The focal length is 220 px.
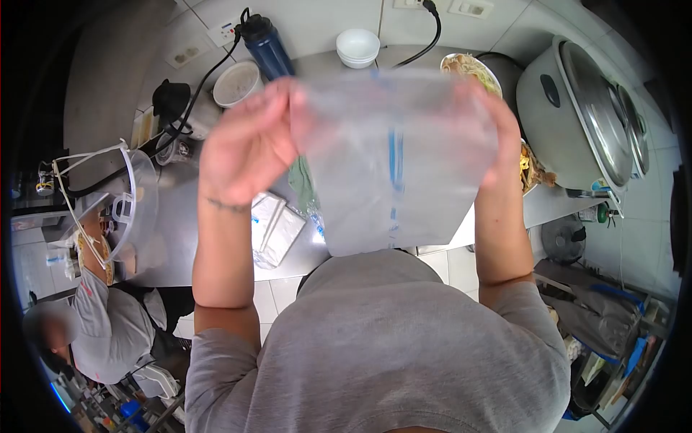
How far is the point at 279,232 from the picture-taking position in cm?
51.1

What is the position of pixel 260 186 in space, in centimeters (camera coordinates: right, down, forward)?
(-7.7, -3.1, 18.0)

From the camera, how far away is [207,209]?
0.588ft

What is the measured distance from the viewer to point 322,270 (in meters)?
0.365

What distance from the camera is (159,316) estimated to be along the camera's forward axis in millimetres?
612

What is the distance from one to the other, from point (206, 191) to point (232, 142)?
62 millimetres

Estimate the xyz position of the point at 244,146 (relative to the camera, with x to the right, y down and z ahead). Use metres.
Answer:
(-0.079, -0.057, 0.147)

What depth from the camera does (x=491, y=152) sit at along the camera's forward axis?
13.1 cm

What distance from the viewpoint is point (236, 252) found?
0.723 ft

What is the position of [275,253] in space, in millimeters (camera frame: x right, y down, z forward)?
(-181, 76, 517)

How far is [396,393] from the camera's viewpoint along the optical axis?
0.133m

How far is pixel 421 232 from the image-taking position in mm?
253

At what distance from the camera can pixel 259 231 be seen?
497mm
